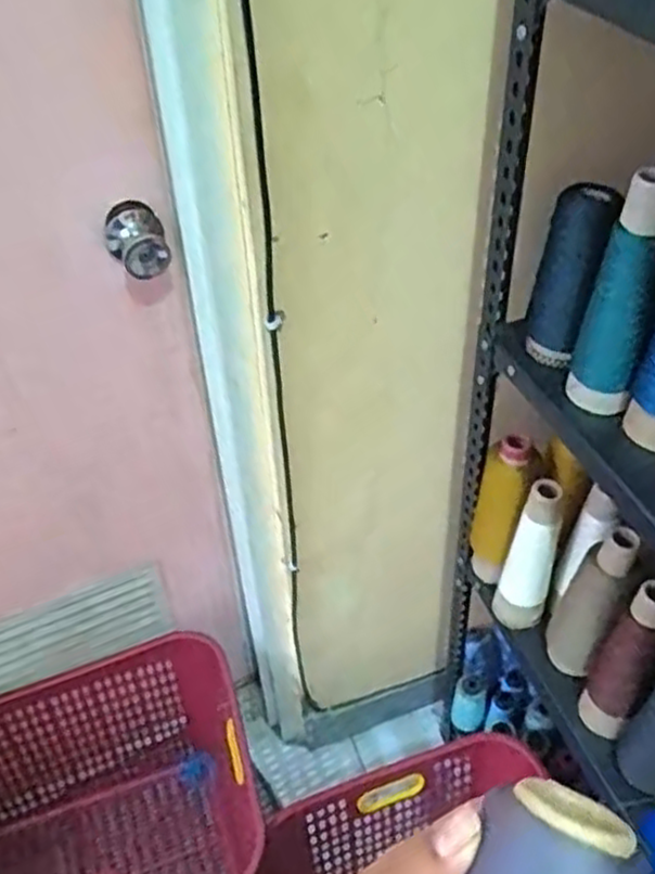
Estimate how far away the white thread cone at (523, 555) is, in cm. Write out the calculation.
Endpoints: (549, 479), (511, 630)
Actual size ≈ 19.1 cm
Size in the image = √((549 − 511)² + (630 − 479)²) = 156 px
Focal length ≈ 790 px
Depth = focal length × actual size / size in the image = 790 × 19.1 / 156 = 96.7 cm
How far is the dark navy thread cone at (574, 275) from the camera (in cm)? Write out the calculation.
Endpoints: (596, 183), (537, 362)
Actual size ≈ 18.4 cm
Size in the image = √((596 − 537)² + (362 − 183)²) = 188 px
Depth = focal length × actual size / size in the image = 790 × 18.4 / 188 = 77.3 cm
